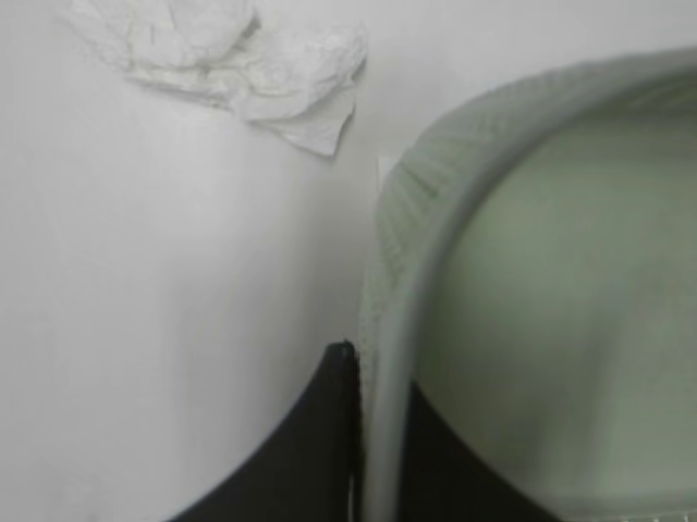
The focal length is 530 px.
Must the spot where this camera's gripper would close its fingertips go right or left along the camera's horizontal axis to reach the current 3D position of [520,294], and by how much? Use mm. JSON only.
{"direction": "right", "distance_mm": 49}

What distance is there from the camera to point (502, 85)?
0.19 metres

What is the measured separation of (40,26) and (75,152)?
0.04 m

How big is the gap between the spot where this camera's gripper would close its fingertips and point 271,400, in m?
0.10

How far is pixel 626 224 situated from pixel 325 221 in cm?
10.0

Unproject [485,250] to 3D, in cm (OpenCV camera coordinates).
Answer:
(4.0, 0.1, 15.9)

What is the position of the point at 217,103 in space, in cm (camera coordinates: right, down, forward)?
(-4.7, -4.9, 18.5)

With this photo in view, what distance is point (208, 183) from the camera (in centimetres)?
19.3

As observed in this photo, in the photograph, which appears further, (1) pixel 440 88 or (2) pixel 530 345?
(1) pixel 440 88

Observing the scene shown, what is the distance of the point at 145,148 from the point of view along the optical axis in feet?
0.62

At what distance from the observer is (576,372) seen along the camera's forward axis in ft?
0.57

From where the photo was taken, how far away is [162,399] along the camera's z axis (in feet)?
0.68

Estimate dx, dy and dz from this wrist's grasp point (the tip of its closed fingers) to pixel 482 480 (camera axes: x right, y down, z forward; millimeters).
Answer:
(15, -2, -50)

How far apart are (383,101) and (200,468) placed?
16.1cm

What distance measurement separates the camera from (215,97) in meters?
0.18

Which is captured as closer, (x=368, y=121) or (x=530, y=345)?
(x=530, y=345)

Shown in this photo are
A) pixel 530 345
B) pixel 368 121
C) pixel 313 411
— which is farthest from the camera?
pixel 368 121

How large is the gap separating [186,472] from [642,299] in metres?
0.18

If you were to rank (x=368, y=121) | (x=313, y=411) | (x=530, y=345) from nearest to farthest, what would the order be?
(x=313, y=411) < (x=530, y=345) < (x=368, y=121)

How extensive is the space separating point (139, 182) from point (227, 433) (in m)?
0.10

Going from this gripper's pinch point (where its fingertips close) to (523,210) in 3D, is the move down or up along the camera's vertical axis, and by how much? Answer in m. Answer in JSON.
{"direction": "up", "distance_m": 0.043}

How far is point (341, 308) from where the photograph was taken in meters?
0.21

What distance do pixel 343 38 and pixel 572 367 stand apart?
5.08 inches

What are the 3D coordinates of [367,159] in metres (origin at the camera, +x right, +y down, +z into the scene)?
(0.006, -0.032, 0.196)

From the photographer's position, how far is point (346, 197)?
0.20 meters

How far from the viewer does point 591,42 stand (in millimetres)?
190
